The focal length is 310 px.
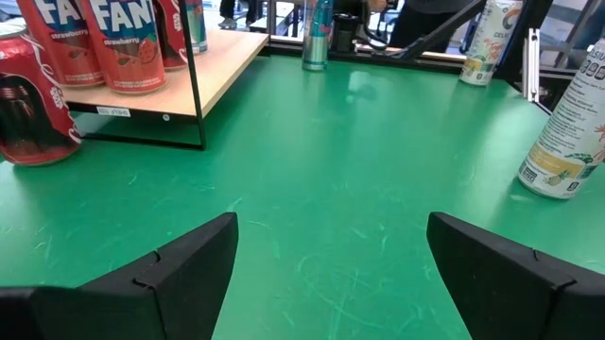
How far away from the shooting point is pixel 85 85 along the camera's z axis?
0.35m

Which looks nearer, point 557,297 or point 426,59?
point 557,297

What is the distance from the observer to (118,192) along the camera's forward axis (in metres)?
0.29

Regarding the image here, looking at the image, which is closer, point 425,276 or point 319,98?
point 425,276

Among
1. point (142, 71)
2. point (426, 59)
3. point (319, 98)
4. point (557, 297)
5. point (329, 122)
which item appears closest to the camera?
point (557, 297)

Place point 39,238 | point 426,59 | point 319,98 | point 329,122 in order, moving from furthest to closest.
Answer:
1. point 426,59
2. point 319,98
3. point 329,122
4. point 39,238

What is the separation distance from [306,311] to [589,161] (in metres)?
0.32

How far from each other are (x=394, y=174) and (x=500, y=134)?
0.24 metres

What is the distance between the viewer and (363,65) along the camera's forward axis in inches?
27.86

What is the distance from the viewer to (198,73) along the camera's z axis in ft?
1.44

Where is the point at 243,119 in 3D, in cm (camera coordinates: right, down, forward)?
(-8.9, -7.7, 44.1)

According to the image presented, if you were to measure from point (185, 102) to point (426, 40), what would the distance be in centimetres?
58.3

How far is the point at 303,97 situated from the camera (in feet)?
1.72

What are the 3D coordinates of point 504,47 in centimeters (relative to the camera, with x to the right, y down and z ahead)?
(40.9, -25.7, 62.2)

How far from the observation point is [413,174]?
36.5 cm

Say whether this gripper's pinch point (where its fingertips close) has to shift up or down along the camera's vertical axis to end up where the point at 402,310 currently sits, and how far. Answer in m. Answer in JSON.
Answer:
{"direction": "down", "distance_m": 0.081}

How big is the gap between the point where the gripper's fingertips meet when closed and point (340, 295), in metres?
0.14

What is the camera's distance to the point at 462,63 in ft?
2.39

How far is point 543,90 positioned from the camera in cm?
73.4

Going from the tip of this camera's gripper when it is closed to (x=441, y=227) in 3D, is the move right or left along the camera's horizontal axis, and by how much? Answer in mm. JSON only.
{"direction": "right", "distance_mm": 34}

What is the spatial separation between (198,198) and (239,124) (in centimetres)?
16.1

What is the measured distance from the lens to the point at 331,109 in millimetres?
495

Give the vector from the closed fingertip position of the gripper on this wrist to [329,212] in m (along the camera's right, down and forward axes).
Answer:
(0.013, 0.020, 0.189)

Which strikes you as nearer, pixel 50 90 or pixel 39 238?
pixel 39 238

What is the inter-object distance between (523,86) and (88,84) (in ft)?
2.57

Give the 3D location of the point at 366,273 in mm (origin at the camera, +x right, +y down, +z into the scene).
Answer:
(49, 81, 245)

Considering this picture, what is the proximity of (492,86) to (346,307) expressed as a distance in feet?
2.16
